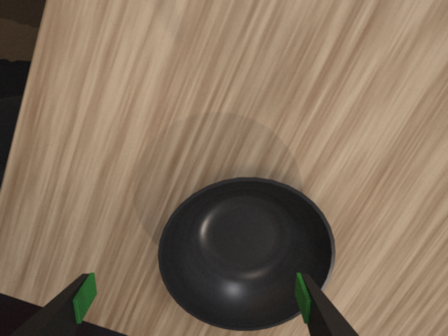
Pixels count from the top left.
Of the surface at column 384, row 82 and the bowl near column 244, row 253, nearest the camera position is the surface at column 384, row 82.
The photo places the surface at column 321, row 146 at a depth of 0.27 m.
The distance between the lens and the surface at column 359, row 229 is 0.30 m.
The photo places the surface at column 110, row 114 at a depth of 0.26 m.
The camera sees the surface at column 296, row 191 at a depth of 0.24 m.
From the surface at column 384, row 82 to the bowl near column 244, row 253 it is 0.19 m.
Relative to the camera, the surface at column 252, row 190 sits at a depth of 0.27 m.
